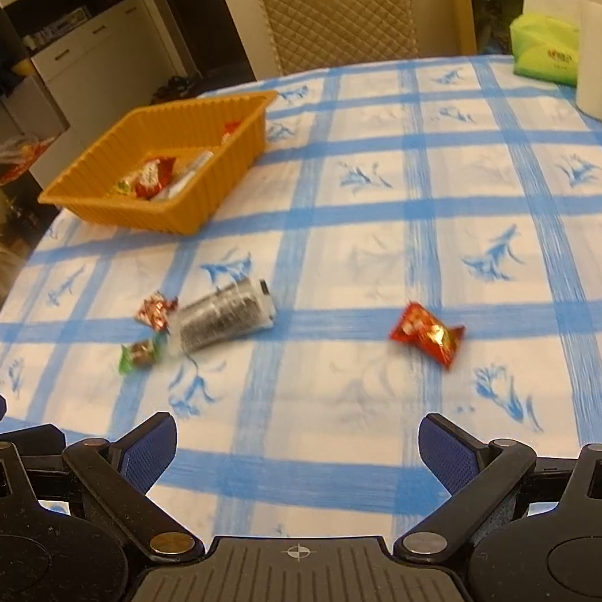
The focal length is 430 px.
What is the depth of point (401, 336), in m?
0.277
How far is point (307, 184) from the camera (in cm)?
42.6
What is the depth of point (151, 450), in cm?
10.7
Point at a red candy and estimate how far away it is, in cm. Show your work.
Location: (419, 329)
Endpoints: (400, 318), (458, 349)
Size in the image = sqrt((458 - 400)**2 + (349 - 318)**2) = 66 px
True size ~ 4.4 cm
Depth = focal length * true size / size in the image = 430 * 4.4 / 66 = 28.7 cm
